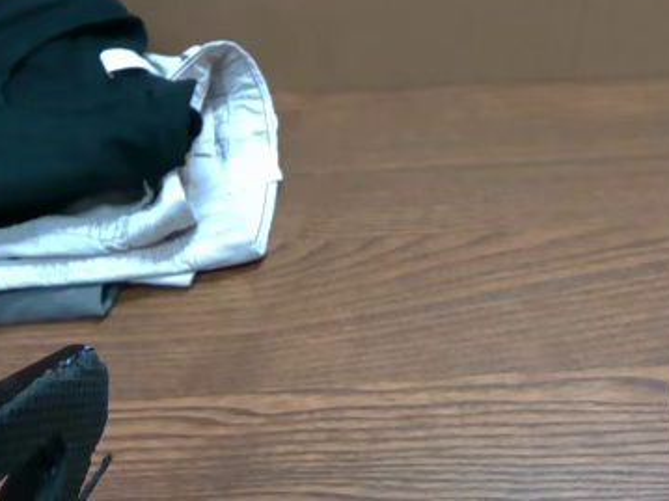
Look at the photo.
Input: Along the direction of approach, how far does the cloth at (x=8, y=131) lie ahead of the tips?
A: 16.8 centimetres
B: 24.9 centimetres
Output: B
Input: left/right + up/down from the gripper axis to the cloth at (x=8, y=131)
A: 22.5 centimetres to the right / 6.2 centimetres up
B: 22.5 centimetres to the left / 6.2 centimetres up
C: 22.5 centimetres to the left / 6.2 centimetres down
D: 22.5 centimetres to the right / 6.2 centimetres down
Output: C
